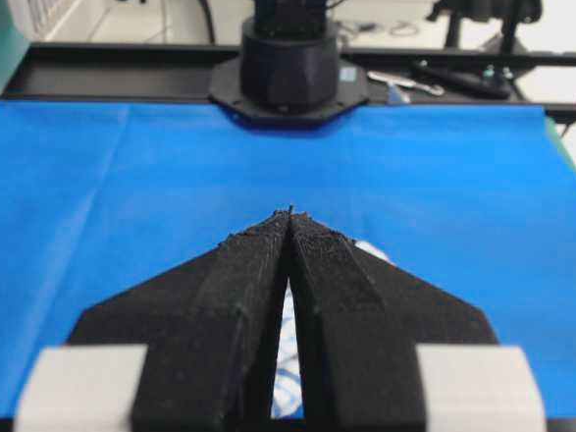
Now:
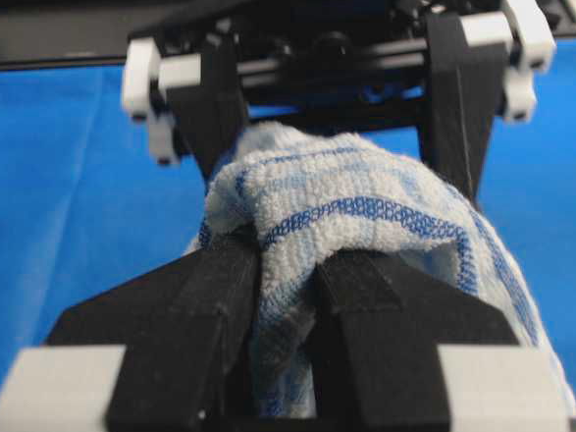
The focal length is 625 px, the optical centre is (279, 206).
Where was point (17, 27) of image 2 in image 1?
[56, 75]
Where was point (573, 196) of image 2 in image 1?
[513, 212]
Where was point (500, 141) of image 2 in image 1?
[456, 173]
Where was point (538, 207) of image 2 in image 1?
[484, 218]
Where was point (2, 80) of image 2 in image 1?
[42, 108]
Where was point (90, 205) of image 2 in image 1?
[113, 196]
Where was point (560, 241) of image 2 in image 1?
[501, 240]
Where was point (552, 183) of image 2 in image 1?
[497, 202]
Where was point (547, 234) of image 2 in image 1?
[490, 235]
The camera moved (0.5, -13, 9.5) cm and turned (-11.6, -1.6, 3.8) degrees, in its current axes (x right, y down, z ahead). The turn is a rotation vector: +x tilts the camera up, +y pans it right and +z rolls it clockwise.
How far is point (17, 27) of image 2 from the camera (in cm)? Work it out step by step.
Match in image 1: (56, 75)
Lens distortion: small
Corrected for the turn = (56, 75) rotated by (11.6, 1.6, -3.8) degrees = (49, -47)
Disparity in y = -47 - 27 = -74 px
Pixels from centre = -47 - 206 = -253 px
Depth = (focal length · move down - pixels from centre · move ahead) / disparity = (625 · (-13) - (-253) · 9.5) / (-74) = (-8125 - (-2403.5)) / (-74) = -5721.5 / (-74) = 77.3 cm
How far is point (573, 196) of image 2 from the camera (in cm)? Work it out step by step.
Match in image 1: (513, 212)
Lens distortion: small
Corrected for the turn = (513, 212) rotated by (11.6, 1.6, -3.8) degrees = (534, 67)
Disparity in y = 67 - 196 = -129 px
Pixels from centre = 67 - 206 = -139 px
Depth = (focal length · move down - pixels from centre · move ahead) / disparity = (625 · (-13) - (-139) · 9.5) / (-129) = (-8125 - (-1320.5)) / (-129) = -6804.5 / (-129) = 52.7 cm
